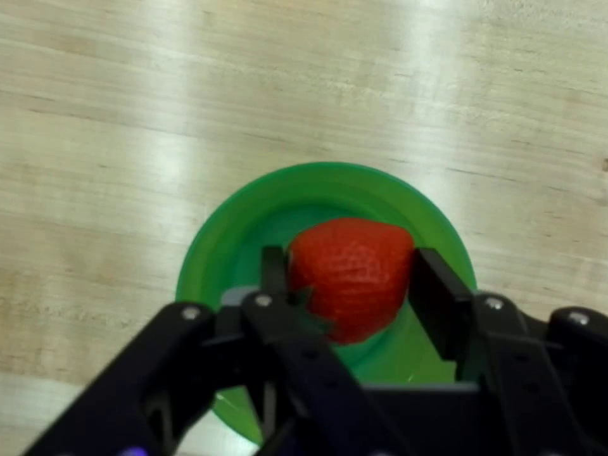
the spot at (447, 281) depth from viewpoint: 14.3 centimetres
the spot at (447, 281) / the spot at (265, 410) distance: 6.8 centimetres
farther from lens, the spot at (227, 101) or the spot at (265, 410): the spot at (227, 101)
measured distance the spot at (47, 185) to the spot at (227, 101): 9.6 centimetres
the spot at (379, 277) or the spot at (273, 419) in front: the spot at (273, 419)
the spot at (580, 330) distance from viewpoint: 11.7 centimetres
